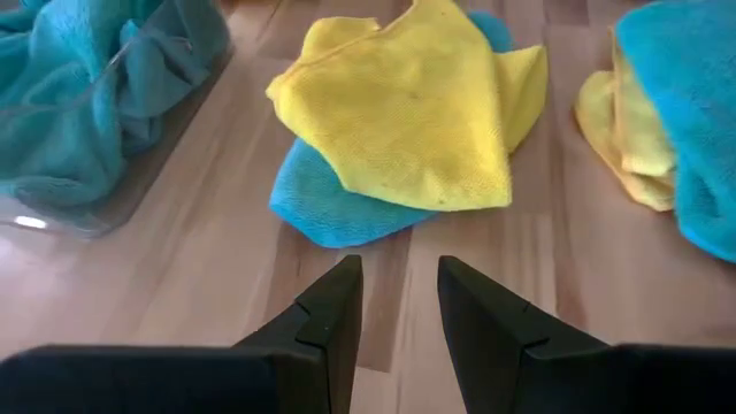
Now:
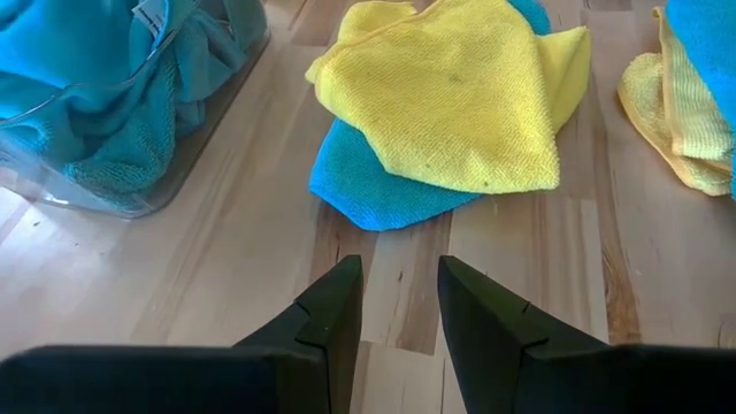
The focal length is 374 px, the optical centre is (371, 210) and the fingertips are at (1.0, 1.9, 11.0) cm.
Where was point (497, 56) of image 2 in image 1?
[456, 74]
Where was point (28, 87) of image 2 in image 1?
out of view
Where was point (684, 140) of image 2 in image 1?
[633, 157]
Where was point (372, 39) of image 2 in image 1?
[332, 57]
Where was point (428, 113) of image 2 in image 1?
[385, 131]
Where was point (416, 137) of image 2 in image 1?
[373, 156]
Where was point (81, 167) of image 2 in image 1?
[24, 186]
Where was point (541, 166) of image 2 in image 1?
[494, 184]
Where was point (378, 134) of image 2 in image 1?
[336, 153]
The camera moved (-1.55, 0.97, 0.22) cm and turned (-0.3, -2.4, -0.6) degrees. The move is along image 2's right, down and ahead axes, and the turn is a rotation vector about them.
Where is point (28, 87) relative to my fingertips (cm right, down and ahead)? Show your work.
Same point in image 1: out of view, so can't triangulate
Depth by eye: about 20.7 cm
Right of the camera: about -19.2 cm
Down from the camera: about -6.9 cm
Offset = (right, down, depth) - fingertips = (-19.2, -6.9, 20.7) - (1.0, 1.9, 11.0) = (-20.2, -8.8, 9.7) cm
Between the fingers? no
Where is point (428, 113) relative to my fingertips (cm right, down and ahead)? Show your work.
Same point in image 1: (385, 131)
Lens distortion: small
Without the rotation = (385, 131) rotated by (0.3, 2.4, 0.6) degrees = (402, 129)
Parallax in x = 402 - 428 = -26 px
Pixels from centre = 402 - 371 = 31 px
Depth = (focal length * move right - pixels from centre * move ahead) / parallax = (374 * (-1.55) - 31 * 0.22) / (-26) = (-579.7 - 6.82) / (-26) = -586.52 / (-26) = 22.6 cm
Right of the camera = (x - centre x) * depth / focal length = (428 - 371) * 22.6 / 374 = 3.4 cm
Down from the camera = (y - centre y) * depth / focal length = (113 - 210) * 22.6 / 374 = -5.9 cm
Offset = (right, down, depth) - fingertips = (3.4, -5.9, 22.6) - (1.0, 1.9, 11.0) = (2.4, -7.8, 11.6) cm
Between the fingers? no
